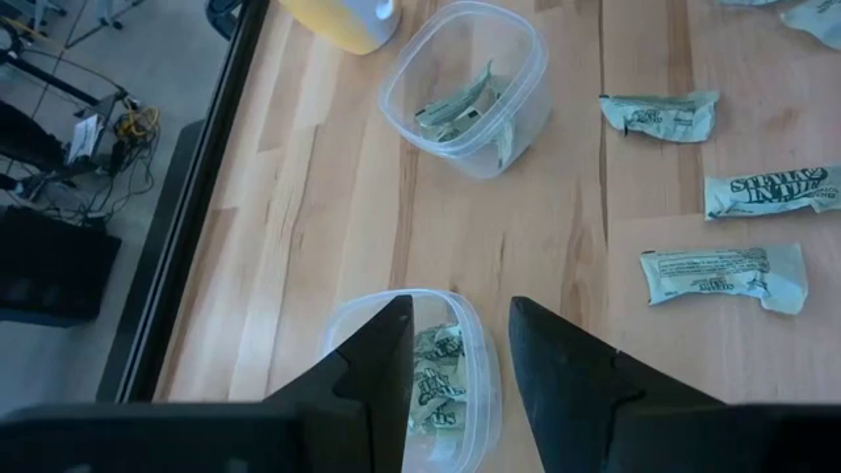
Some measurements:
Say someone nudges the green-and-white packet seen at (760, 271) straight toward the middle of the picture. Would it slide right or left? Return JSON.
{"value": "left"}
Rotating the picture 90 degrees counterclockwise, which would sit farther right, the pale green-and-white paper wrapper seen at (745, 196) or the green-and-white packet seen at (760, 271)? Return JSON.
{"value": "the green-and-white packet"}
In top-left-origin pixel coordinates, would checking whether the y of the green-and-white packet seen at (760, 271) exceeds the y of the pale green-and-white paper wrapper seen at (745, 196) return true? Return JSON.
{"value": "yes"}
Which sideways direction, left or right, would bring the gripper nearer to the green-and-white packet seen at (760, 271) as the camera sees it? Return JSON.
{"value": "right"}
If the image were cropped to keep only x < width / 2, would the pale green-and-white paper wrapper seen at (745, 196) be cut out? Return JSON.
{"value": "yes"}
